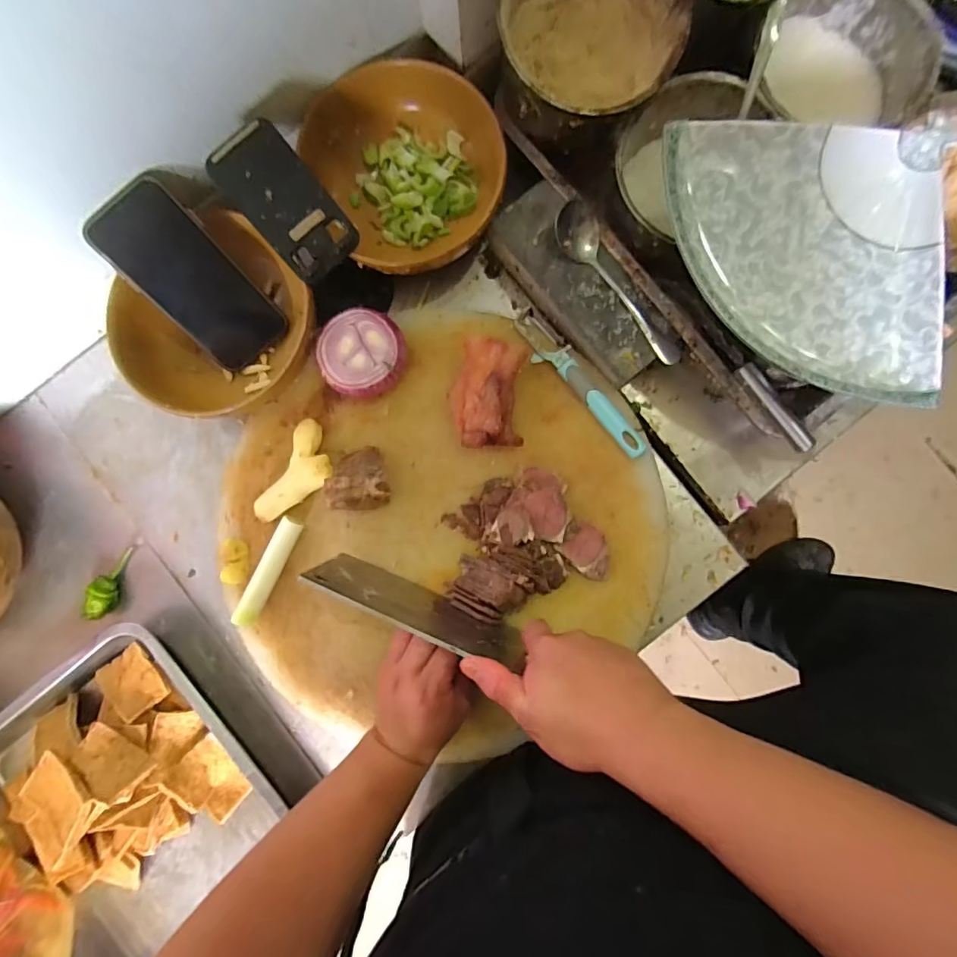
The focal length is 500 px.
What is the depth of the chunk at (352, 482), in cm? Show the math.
Endpoints: (322, 490), (390, 490)
Physical span ≈ 6.4 cm
Span in pixels = 390 - 322 = 68 px
Depth = focal length × physical span / span in pixels = 500 × 6.4 / 68 = 47.1 cm
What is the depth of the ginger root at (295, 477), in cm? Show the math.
Endpoints: (320, 424), (265, 522)
Physical span ≈ 10.7 cm
Span in pixels = √((320 - 265)² + (522 - 424)²) = 112 px
Depth = focal length × physical span / span in pixels = 500 × 10.7 / 112 = 47.8 cm
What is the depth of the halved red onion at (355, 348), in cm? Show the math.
Endpoints: (315, 353), (406, 353)
Physical span ≈ 8.6 cm
Span in pixels = 406 - 315 = 91 px
Depth = focal length × physical span / span in pixels = 500 × 8.6 / 91 = 47.3 cm
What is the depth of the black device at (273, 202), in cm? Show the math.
Endpoints: (230, 136), (335, 267)
Physical span ≈ 14.2 cm
Span in pixels = √((335 - 230)² + (267 - 136)²) = 168 px
Depth = focal length × physical span / span in pixels = 500 × 14.2 / 168 = 42.3 cm
